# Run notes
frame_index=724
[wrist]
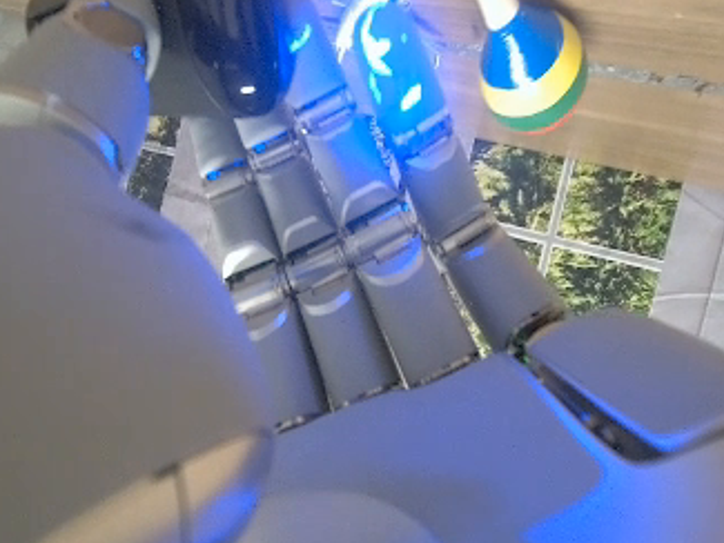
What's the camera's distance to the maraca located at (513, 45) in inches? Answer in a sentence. Looking through the camera, the maraca located at (513, 45) is about 9.6 in away.
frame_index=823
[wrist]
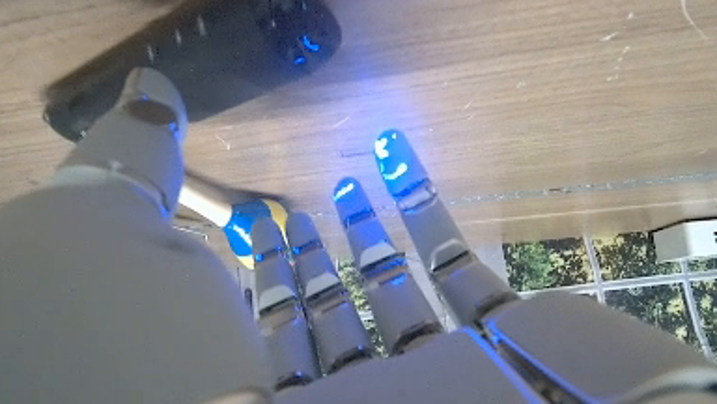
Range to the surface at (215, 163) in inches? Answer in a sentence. From the viewpoint of this photo, the surface at (215, 163) is 10.8 in away.
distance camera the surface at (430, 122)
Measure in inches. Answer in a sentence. The surface at (430, 122) has a depth from the camera of 9.6 in.
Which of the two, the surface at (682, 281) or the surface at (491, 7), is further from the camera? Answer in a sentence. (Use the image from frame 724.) Of the surface at (682, 281) and the surface at (491, 7), the one farther from the camera is the surface at (682, 281).
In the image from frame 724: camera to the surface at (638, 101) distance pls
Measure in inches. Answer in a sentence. The distance from the camera to the surface at (638, 101) comes out to 13.7 in.
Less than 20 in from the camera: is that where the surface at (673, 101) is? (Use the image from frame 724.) Yes
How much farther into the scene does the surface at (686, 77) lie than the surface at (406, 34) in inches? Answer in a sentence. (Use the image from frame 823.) The depth of the surface at (686, 77) exceeds that of the surface at (406, 34) by 2.0 in.
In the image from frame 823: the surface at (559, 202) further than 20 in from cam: No
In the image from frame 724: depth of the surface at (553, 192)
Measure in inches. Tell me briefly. The surface at (553, 192) sits 22.5 in from the camera.
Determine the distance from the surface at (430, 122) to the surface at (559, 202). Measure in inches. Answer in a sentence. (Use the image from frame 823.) The distance from the surface at (430, 122) to the surface at (559, 202) is 10.2 in.
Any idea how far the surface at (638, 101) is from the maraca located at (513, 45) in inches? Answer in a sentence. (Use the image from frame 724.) From the surface at (638, 101) to the maraca located at (513, 45) it is 6.3 in.
